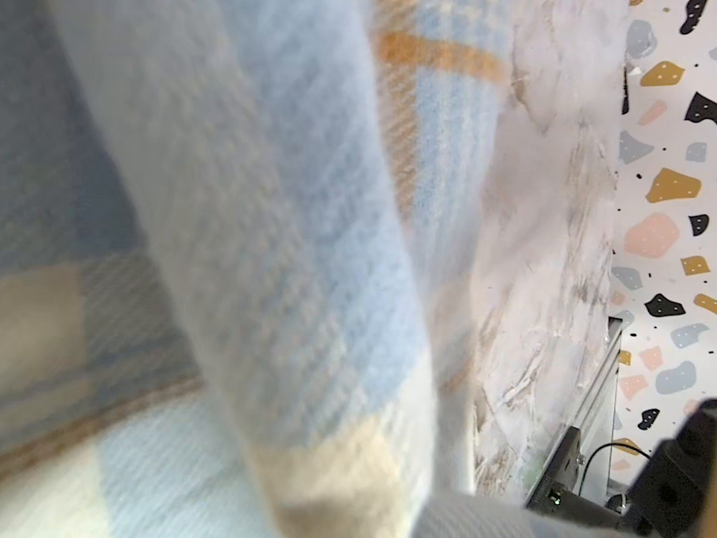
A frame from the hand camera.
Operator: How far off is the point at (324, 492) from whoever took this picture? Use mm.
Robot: The point at (324, 492) sits about 75mm away.
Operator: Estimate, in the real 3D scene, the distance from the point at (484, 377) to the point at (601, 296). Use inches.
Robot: Somewhere around 11.8in.
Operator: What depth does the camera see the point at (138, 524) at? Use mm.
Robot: I'd say 107mm.
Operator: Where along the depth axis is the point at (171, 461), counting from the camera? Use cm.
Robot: About 11.1cm from the camera.
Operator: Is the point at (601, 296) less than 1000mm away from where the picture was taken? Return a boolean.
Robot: true
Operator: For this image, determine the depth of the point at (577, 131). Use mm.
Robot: It's 373mm away.
